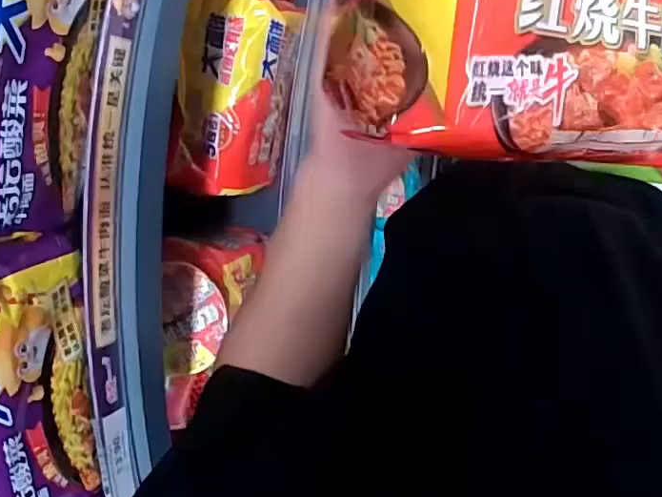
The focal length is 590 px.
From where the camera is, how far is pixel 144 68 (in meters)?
0.372

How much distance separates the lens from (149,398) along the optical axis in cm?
42.4

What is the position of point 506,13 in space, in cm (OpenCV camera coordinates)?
(6.4, -8.9, 20.1)

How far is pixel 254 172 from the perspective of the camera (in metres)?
0.632

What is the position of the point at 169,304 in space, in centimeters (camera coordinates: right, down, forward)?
(-16.2, 5.7, 56.1)

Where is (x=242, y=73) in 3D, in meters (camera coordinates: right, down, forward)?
(-0.096, -0.168, 0.570)

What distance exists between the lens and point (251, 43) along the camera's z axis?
562mm

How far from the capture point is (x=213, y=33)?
56.1 cm

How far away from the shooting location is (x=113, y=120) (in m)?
0.368

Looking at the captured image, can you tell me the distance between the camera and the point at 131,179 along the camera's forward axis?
38.6 centimetres

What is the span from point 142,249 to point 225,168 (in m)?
0.210

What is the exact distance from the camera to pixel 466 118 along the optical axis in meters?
0.211

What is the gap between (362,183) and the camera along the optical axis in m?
0.411
